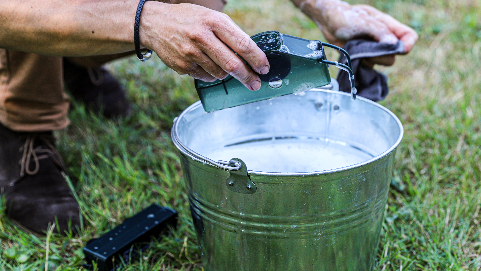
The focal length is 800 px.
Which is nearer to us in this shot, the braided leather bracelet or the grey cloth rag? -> The braided leather bracelet
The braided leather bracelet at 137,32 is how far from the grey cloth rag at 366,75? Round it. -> 13 inches
